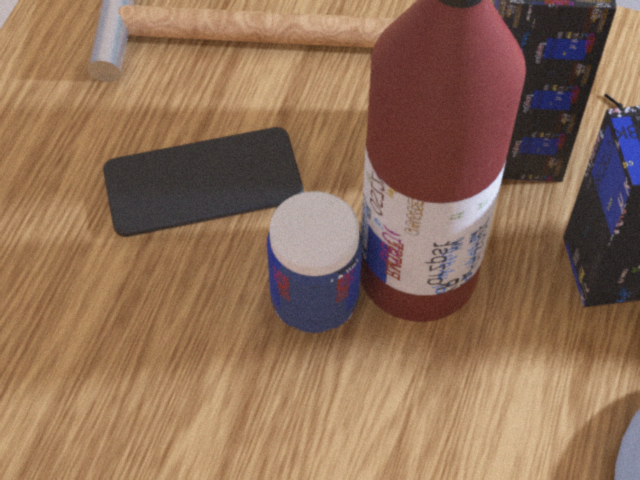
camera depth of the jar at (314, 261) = 76.7 centimeters.
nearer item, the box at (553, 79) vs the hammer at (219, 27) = The box.
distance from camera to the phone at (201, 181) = 90.5 centimeters.
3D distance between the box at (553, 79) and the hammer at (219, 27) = 29.5 centimeters.
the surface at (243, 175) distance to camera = 90.8 centimeters.
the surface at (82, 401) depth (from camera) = 82.0 centimeters.
